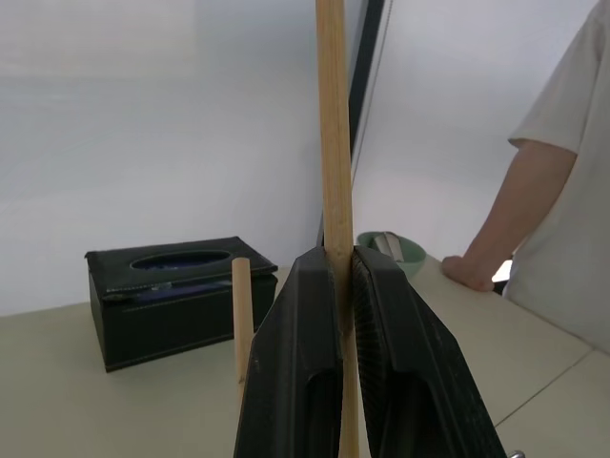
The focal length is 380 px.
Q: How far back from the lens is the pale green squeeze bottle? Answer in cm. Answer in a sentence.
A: I'd need a view that shows the pale green squeeze bottle, and this one doesn't.
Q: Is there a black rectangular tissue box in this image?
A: Yes
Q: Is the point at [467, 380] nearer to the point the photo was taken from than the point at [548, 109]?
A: Yes
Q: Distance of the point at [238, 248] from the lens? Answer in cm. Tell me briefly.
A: 51.1 cm or so.
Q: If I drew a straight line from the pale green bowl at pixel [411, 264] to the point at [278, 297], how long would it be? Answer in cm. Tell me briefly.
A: Straight line: 59.6 cm.
